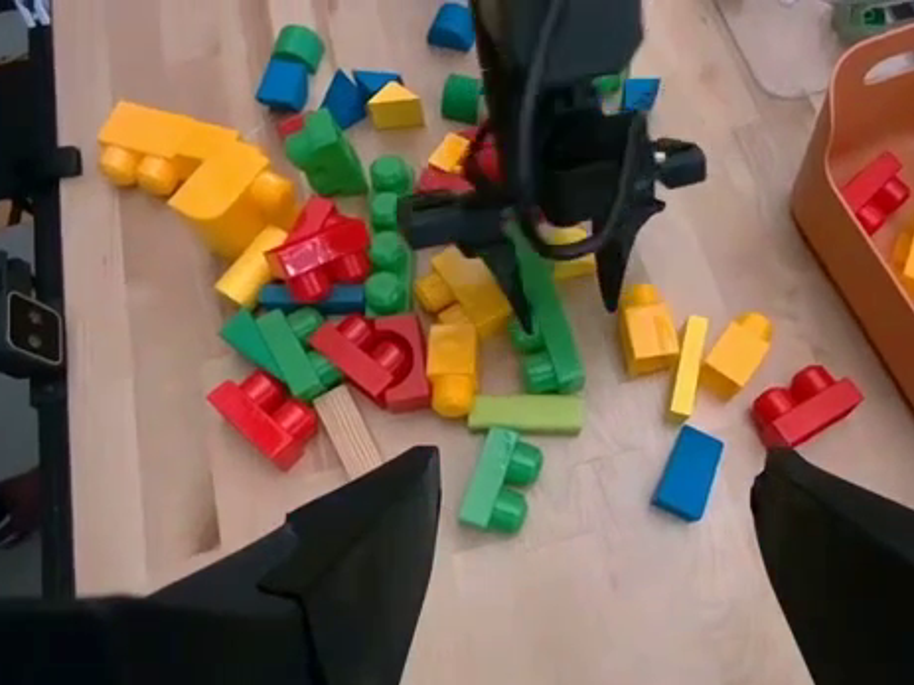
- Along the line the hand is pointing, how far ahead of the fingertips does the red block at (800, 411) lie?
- About 28.0 centimetres along the axis.
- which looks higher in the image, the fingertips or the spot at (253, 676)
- The fingertips are higher in the image.
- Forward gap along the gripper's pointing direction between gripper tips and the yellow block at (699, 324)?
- About 32.6 centimetres, forward only.
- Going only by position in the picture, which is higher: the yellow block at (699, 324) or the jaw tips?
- The yellow block at (699, 324) is higher in the picture.
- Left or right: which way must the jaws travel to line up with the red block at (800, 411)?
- Hmm, right.
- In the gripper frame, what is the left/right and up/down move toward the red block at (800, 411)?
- To line the gripper up with the red block at (800, 411) in its own frame, it should move 15.6 centimetres to the right and 12.2 centimetres down.
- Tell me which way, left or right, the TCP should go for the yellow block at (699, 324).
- Confirmed: right.
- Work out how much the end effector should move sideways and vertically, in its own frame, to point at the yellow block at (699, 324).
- Go 9.7 centimetres to the right and 7.7 centimetres down.
